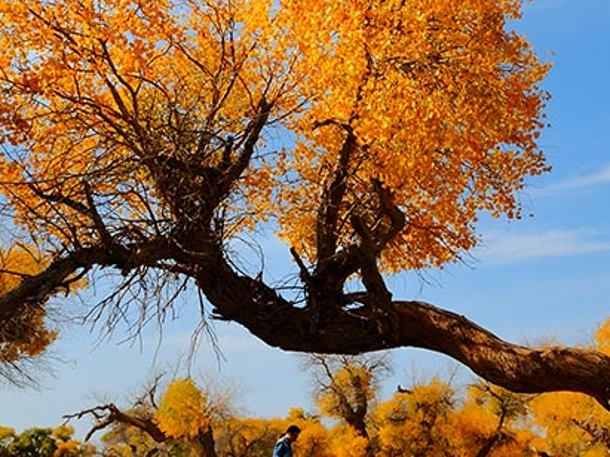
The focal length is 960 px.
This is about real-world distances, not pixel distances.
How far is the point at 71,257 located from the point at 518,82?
22.1 ft

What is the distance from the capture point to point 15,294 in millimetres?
13886

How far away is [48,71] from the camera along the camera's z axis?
43.8 feet

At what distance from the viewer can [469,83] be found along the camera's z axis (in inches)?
494

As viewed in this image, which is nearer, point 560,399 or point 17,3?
point 17,3

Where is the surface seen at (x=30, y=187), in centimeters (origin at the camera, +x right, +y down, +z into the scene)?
(-348, -53, 1287)

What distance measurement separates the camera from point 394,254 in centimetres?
1475

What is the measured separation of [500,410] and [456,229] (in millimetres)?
34678

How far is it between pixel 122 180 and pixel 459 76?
15.4ft

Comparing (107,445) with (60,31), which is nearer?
(60,31)

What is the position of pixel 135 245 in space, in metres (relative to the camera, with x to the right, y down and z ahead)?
(-2.24, 0.22, 13.29)

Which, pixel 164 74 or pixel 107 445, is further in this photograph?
pixel 107 445

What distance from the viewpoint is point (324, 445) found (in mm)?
60605

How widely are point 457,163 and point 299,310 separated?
311 centimetres

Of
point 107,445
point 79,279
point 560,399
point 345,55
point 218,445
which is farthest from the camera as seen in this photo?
point 107,445

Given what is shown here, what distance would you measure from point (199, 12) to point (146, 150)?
2.40 meters

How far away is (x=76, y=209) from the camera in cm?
1299

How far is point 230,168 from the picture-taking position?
13.3 meters

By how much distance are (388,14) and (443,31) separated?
0.76m

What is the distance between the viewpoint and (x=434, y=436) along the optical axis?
164 ft

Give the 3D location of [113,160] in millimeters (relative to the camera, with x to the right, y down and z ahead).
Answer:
(-2537, -915, 13312)

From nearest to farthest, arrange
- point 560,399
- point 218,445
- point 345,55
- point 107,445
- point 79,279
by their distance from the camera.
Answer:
point 345,55 < point 79,279 < point 560,399 < point 218,445 < point 107,445

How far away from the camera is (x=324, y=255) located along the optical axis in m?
13.6
